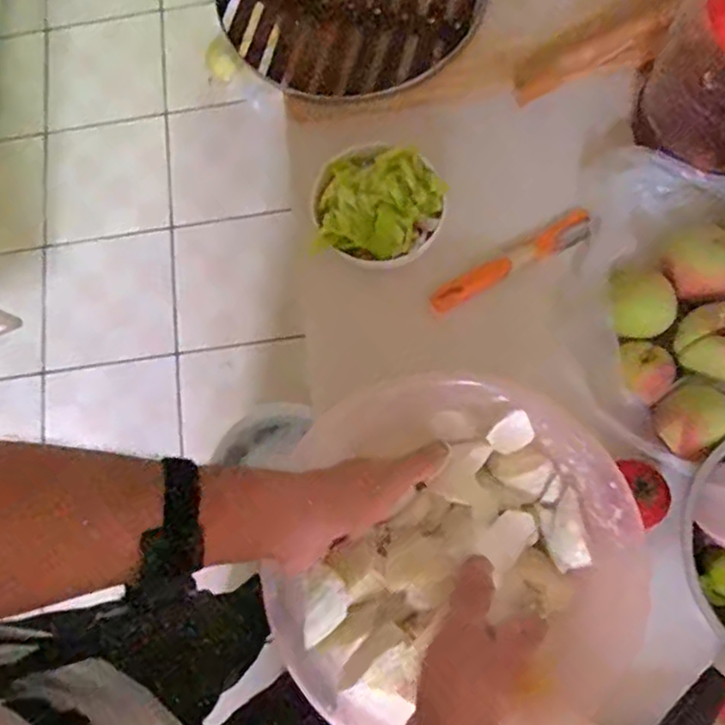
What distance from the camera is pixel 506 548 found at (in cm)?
54.2

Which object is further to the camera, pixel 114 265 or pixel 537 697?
pixel 114 265

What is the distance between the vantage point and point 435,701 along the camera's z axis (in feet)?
1.467

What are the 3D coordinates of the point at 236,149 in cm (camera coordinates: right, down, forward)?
(-29.3, -49.9, 154.9)

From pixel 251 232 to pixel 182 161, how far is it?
25.3 centimetres

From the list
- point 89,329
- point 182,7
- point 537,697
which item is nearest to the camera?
point 537,697

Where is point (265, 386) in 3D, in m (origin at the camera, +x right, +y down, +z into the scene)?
(-0.216, 0.051, 1.489)

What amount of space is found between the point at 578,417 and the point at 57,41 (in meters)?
1.678

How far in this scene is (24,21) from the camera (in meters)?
1.630

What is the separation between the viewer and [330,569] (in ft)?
1.618

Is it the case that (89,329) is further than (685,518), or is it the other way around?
(89,329)

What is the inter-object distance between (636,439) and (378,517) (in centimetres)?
23.1

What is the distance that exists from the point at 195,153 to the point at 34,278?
474mm

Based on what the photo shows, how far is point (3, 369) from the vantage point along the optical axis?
1.523m

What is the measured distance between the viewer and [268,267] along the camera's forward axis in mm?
1519

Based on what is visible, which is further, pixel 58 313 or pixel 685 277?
pixel 58 313

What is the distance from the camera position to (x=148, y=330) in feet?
5.061

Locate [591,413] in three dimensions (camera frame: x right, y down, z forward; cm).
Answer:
(20.1, 4.4, 57.6)

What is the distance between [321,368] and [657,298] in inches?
37.09

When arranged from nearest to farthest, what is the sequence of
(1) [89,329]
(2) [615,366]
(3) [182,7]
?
(2) [615,366]
(1) [89,329]
(3) [182,7]

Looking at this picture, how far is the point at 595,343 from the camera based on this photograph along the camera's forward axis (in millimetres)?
576

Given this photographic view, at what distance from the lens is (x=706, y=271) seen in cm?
57.4

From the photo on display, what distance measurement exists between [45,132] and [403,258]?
142.0 centimetres
